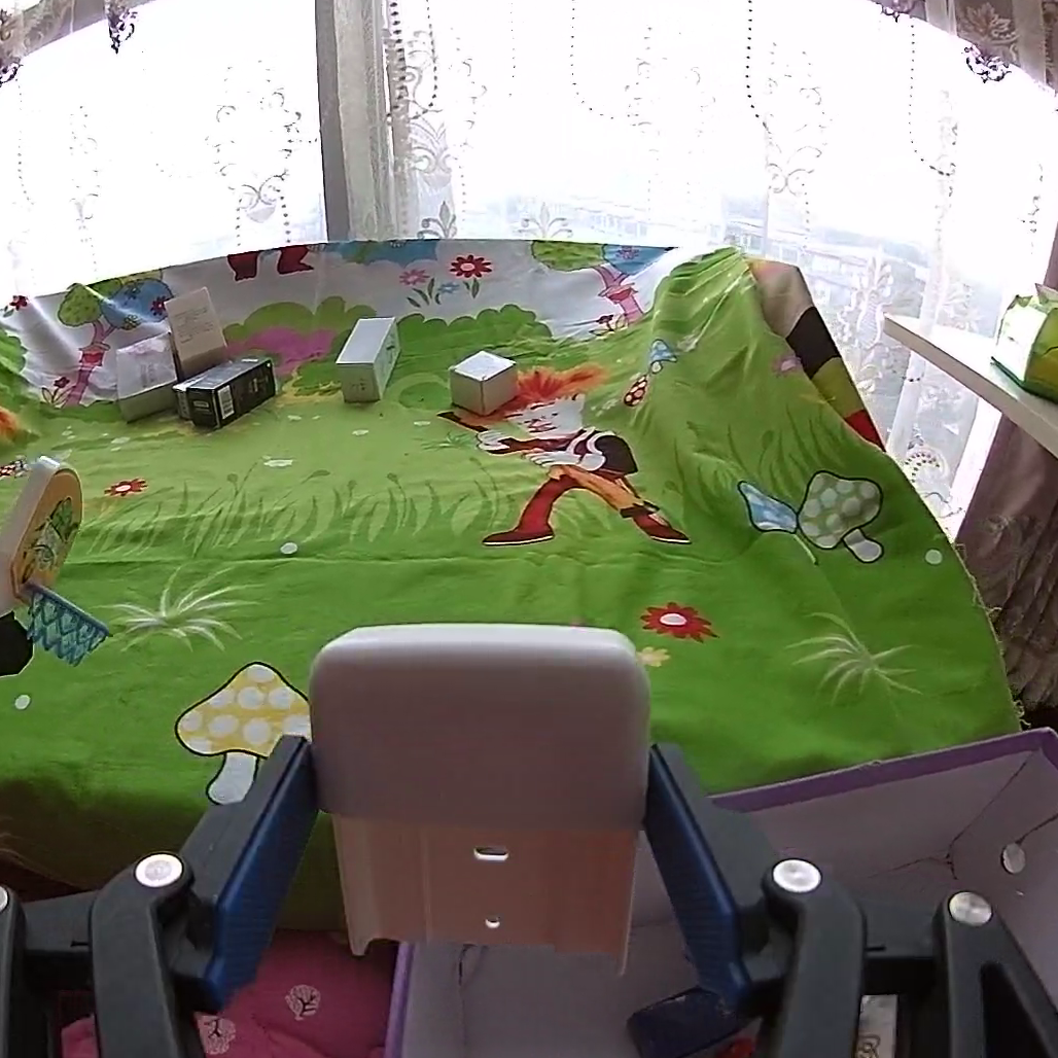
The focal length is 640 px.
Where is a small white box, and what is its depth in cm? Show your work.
Position in the image: (485, 380)
Edges: (450, 383), (515, 383)
Size in the image = 515 − 450 = 65 px
Actual size ≈ 5.4 cm
Depth = focal length × actual size ÷ size in the image = 640 × 5.4 ÷ 65 = 53.2 cm
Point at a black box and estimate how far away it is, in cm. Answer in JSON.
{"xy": [227, 389], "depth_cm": 51.8}
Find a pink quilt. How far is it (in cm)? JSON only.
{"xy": [296, 1045], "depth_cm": 18.9}
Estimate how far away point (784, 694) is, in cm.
25.9
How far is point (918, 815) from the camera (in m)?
0.235
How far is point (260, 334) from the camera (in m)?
0.625
